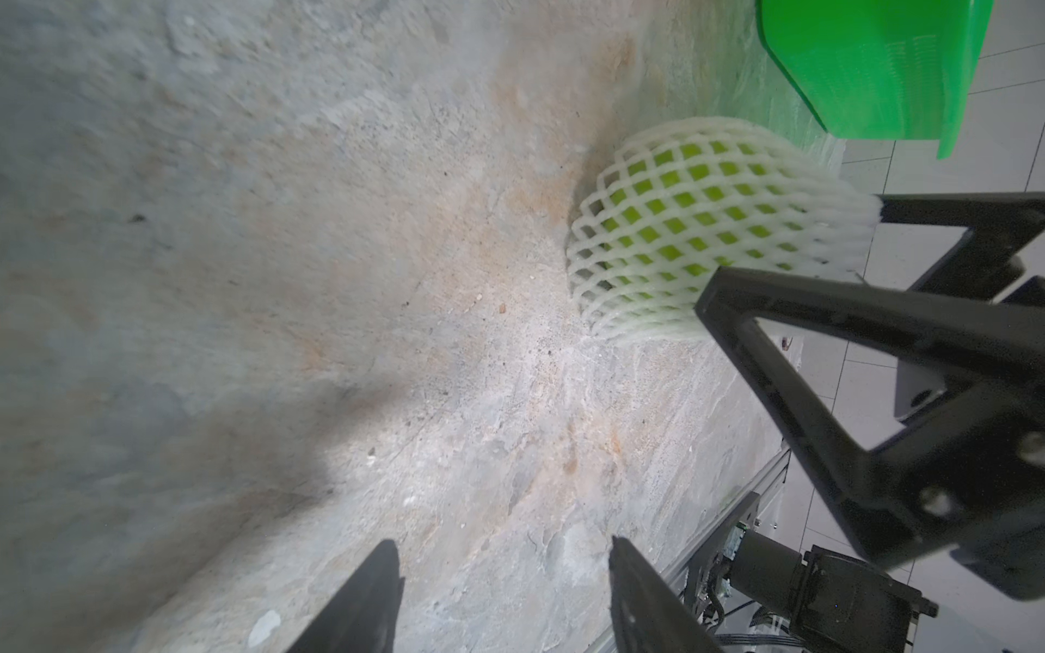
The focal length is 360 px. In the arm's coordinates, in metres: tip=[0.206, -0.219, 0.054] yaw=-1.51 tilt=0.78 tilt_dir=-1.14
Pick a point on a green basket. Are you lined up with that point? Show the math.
Green basket: at (879, 60)
Where the gripper would land if lowered vertically: (426, 481)
Error right in the image ≈ 0.281 m
Error up in the image ≈ 0.179 m
Image right, in the arm's axes = (cos(yaw), sin(yaw)) = (cos(-1.51), sin(-1.51)) = (0.061, -0.998)
Image up, in the arm's axes = (-sin(yaw), cos(yaw)) = (0.998, 0.061)
Move = error right × image right + error up × image up = 0.281 × (0.061, -0.998) + 0.179 × (0.998, 0.061) = (0.196, -0.270) m
Goal = tip + move = (0.206, -0.219) + (0.196, -0.270) = (0.402, -0.489) m
Length of the move = √(0.196² + (-0.270)²) = 0.334 m
Lined up (within 0.02 m)? 0.334 ≥ 0.02, so no
